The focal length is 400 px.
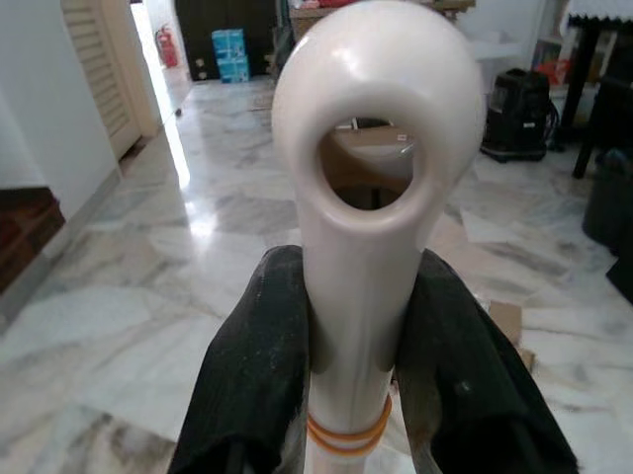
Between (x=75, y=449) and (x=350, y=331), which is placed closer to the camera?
(x=350, y=331)

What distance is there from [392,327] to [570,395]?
106.1 cm

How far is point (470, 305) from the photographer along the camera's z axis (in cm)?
7.5

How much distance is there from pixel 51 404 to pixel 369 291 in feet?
3.907

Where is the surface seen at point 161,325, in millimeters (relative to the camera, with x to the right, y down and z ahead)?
(-462, 261, 1171)

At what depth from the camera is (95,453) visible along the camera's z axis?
877mm

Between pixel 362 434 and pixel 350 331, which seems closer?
pixel 350 331

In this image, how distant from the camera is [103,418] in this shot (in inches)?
36.97

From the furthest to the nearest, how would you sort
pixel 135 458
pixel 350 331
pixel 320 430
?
1. pixel 135 458
2. pixel 320 430
3. pixel 350 331

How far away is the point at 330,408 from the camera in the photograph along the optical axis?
93mm

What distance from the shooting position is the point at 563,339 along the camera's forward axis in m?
1.042

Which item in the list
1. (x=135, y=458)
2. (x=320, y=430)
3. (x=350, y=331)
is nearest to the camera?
(x=350, y=331)

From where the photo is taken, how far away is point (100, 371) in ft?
3.422

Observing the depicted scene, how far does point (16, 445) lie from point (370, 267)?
1176mm

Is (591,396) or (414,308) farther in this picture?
(591,396)

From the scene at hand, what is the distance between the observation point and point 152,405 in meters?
0.957

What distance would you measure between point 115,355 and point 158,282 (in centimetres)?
30.6

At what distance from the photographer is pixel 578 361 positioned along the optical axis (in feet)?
3.224

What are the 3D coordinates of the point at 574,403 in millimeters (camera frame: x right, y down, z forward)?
(566, 376, 900)

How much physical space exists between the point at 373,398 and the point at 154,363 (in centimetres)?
109.6

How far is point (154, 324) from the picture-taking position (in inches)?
46.35

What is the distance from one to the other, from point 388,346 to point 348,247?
3.0 centimetres

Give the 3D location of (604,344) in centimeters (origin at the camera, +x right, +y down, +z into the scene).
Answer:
(72.2, 27.7, 102.4)
